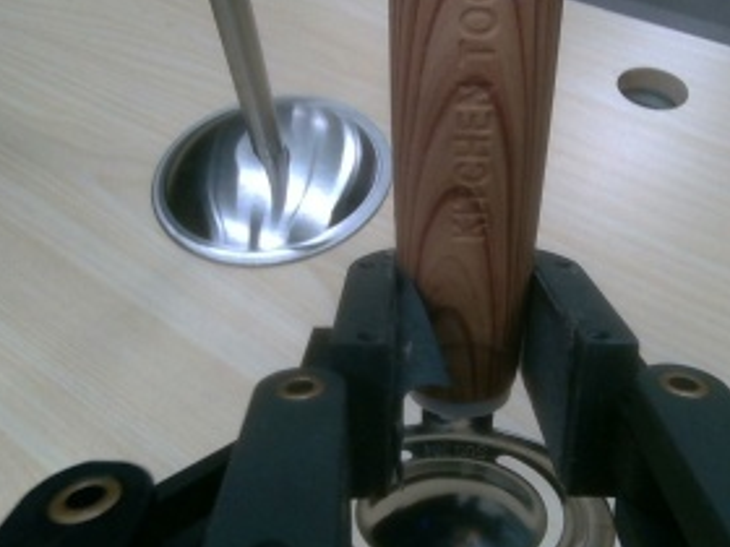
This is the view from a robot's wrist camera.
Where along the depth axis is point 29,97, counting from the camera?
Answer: Point 29,97 sits about 41.8 centimetres away.
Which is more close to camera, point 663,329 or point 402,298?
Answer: Point 402,298, I think.
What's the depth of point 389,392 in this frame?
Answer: It's about 7.7 centimetres away.
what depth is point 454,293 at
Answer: Roughly 9.2 centimetres.
